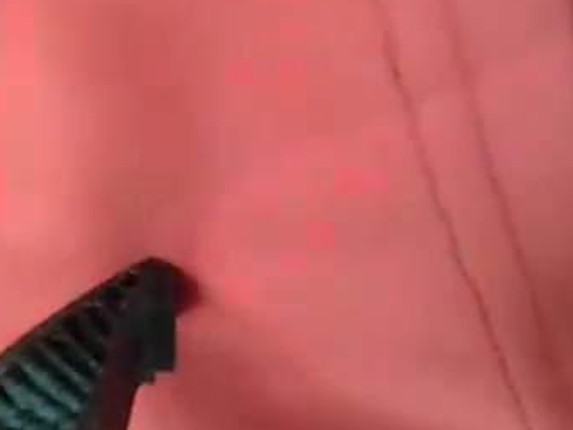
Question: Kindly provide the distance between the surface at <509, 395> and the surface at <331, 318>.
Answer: ~3.1 cm

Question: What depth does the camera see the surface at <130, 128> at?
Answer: ~11.3 cm

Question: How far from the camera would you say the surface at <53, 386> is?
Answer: ~9.8 cm

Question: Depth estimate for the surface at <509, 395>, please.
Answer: ~13.1 cm

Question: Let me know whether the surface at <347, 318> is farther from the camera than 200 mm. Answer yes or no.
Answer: No

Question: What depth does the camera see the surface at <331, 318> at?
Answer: ~12.6 cm

